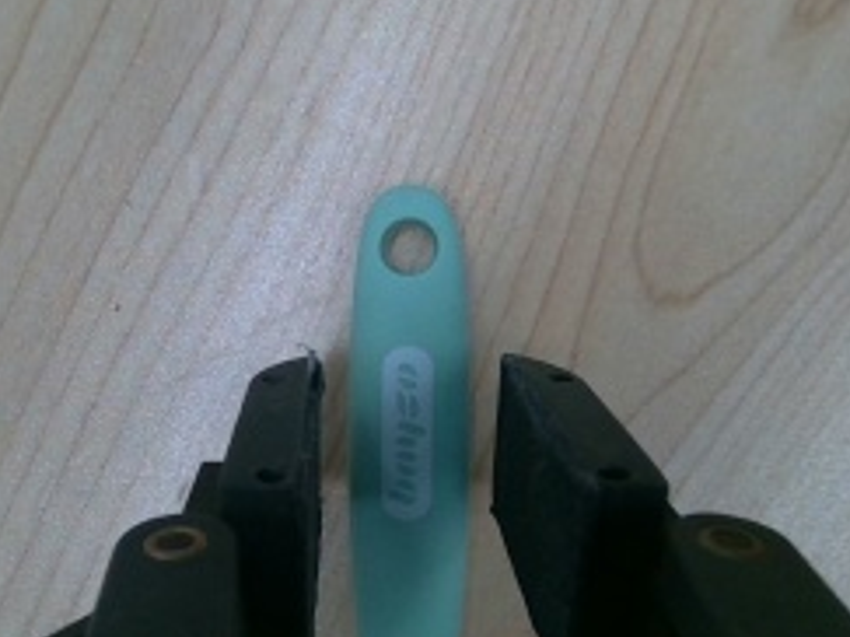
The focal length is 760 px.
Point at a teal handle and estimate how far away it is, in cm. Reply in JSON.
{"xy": [411, 337], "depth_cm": 9.2}
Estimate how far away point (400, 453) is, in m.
0.093
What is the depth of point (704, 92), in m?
0.101
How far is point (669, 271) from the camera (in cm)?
10.4
